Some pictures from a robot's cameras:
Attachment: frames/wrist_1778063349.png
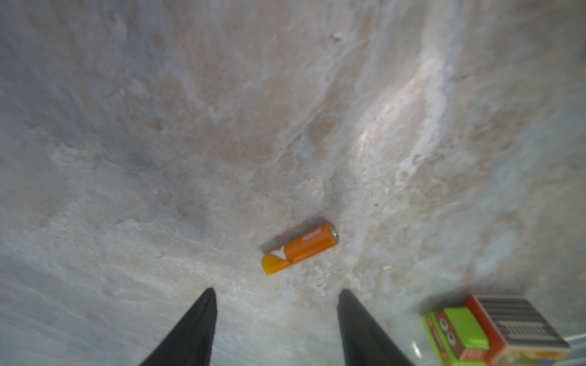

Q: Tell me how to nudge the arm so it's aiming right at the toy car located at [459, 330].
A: 10.5 centimeters right, 3.5 centimeters down.
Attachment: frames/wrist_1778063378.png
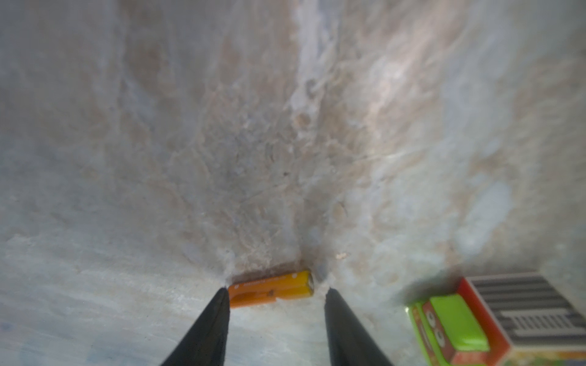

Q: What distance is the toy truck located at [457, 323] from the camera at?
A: 8.5 centimeters.
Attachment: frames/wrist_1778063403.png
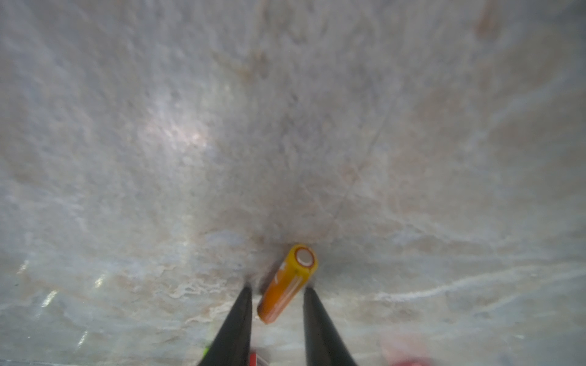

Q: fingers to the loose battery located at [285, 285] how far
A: 2.3 centimeters.
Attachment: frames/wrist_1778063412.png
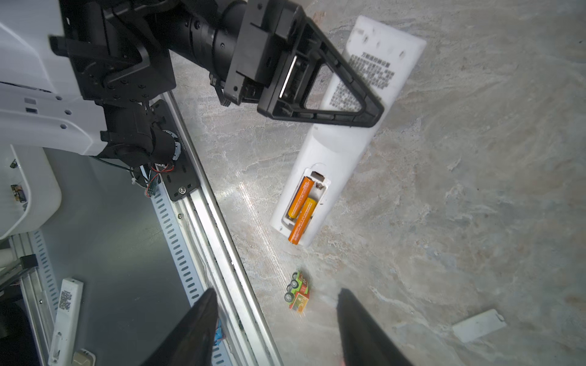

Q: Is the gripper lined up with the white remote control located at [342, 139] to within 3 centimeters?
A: Nope.
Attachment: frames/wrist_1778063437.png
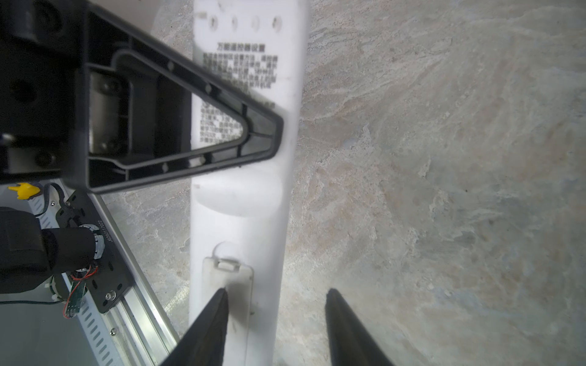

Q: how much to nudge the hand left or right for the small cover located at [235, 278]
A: 1.8 centimeters left.
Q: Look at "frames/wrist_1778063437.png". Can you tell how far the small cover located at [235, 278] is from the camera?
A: 9.4 centimeters.
